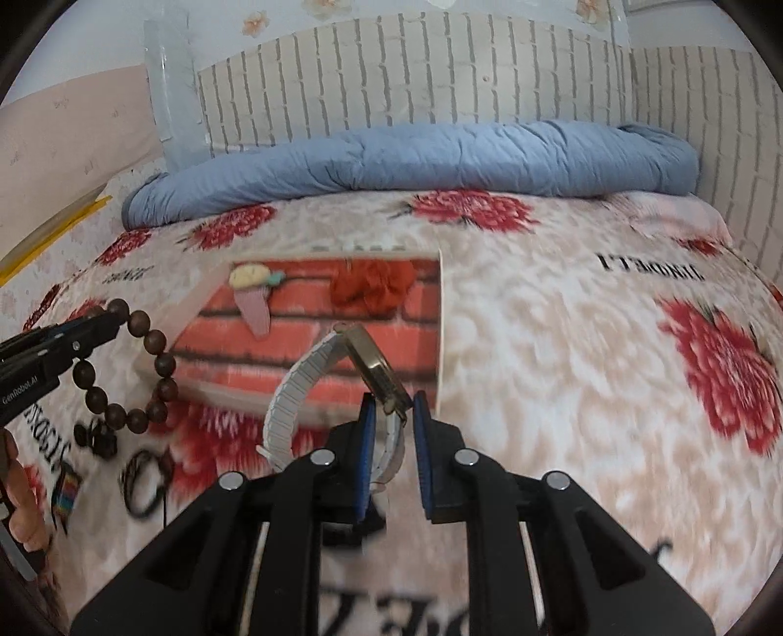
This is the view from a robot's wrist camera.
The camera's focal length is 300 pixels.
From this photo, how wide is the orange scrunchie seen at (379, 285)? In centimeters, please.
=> 6.2 cm
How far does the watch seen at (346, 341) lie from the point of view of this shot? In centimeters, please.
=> 12.4 cm
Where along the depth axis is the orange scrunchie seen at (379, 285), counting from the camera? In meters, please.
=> 0.320 m
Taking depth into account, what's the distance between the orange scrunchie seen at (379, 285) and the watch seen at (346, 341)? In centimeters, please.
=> 20.1 cm
